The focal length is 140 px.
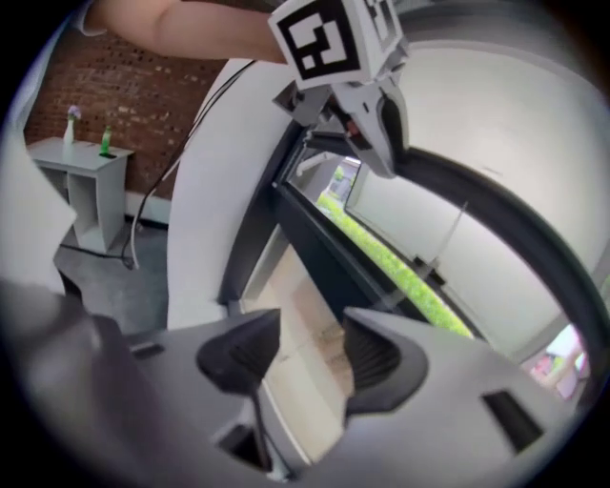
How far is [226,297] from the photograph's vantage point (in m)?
0.682

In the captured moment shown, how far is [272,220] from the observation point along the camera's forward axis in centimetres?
51.1

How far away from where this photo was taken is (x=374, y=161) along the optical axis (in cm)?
13.7

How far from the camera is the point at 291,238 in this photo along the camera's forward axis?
322 mm

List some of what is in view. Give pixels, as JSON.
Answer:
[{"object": "white side table", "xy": [90, 181]}]

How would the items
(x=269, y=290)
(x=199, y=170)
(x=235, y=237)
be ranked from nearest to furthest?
1. (x=199, y=170)
2. (x=235, y=237)
3. (x=269, y=290)

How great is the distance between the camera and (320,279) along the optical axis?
23.8 cm

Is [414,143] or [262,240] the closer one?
[414,143]

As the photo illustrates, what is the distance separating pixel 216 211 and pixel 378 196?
22.73 inches

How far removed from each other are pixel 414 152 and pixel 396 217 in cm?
34.4

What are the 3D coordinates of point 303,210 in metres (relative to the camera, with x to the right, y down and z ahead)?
(-0.009, -0.060, 0.287)

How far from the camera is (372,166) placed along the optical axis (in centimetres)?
14.7

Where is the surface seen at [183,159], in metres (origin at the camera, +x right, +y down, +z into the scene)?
(-0.335, -0.216, 0.284)

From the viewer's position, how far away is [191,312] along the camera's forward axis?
559 mm

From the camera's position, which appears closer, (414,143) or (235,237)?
(414,143)

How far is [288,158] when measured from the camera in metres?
0.378

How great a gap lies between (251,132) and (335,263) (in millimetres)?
412

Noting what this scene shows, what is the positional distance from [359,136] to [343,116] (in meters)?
0.026
